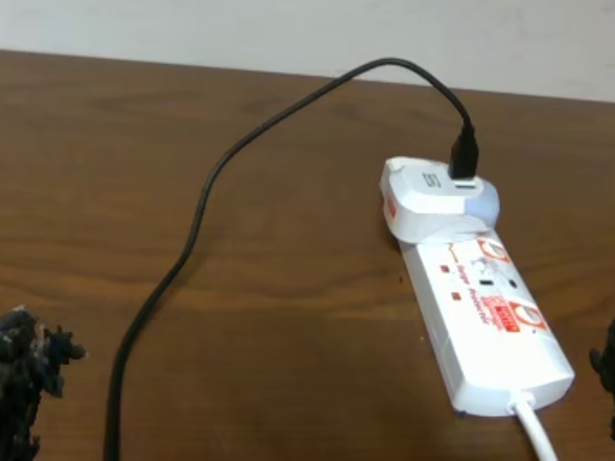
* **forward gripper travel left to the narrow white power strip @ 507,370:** 137 mm
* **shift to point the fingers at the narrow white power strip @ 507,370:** 96 mm right, 139 mm down
